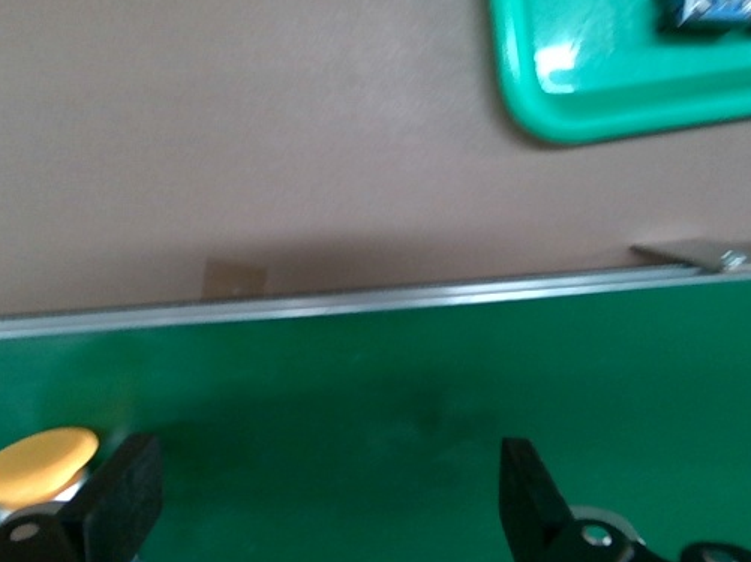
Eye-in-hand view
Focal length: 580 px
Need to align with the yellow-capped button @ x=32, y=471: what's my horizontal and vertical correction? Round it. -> Left: 0.10m / down: 0.02m
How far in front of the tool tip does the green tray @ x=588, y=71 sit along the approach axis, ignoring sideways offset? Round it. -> Roughly 0.11m
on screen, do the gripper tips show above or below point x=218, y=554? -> Above
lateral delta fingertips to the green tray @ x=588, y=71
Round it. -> Right: 0.11m
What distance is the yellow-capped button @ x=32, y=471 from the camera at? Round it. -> Roughly 0.19m
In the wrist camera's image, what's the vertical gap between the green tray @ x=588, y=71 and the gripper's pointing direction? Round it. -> Up: 0.12m
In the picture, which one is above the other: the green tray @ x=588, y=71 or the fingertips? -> The green tray @ x=588, y=71
